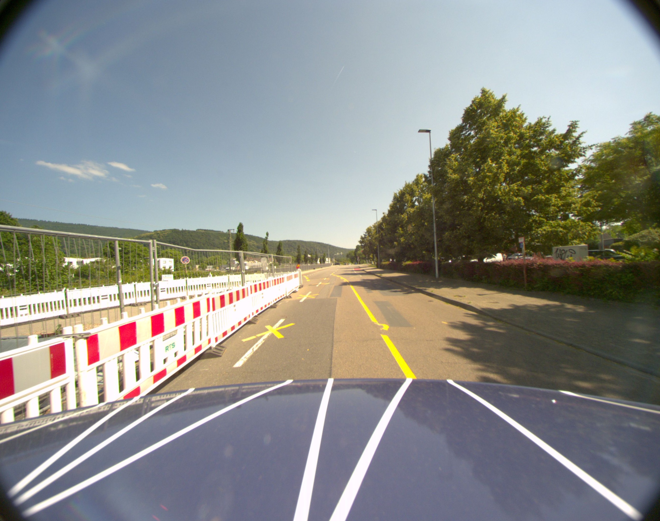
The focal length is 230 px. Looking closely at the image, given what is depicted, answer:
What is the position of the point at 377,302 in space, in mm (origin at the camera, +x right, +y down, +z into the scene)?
(1844, 1571, 9267)

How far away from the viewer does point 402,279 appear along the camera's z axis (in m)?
17.8

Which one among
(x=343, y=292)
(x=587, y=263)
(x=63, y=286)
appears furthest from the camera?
(x=63, y=286)

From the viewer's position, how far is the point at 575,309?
20.7ft

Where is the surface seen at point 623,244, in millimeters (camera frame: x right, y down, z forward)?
(13467, -868, 10671)

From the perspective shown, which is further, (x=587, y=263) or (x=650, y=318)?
(x=587, y=263)

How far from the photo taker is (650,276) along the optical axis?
17.4 ft

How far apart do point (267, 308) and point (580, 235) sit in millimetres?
14176

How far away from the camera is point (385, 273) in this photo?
26.0m

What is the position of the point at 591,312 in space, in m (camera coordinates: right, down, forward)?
(6.77, 1.27, 6.02)

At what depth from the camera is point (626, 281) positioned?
5778 millimetres

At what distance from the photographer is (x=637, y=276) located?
555 cm

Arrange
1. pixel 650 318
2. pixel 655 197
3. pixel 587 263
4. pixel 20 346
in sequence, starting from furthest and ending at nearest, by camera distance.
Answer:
pixel 655 197, pixel 587 263, pixel 20 346, pixel 650 318

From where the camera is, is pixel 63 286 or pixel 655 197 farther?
pixel 655 197

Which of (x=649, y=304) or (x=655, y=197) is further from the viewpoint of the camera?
(x=655, y=197)

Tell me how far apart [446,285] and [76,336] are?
14.9 meters

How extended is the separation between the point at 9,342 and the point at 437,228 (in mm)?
19401

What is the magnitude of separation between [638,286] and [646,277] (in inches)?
9.8

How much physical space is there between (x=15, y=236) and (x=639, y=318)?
108052 millimetres

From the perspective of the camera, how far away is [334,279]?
74.1ft

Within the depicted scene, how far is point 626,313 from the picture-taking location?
5666mm

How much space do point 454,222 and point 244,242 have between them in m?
19.1

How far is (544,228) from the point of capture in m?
11.6
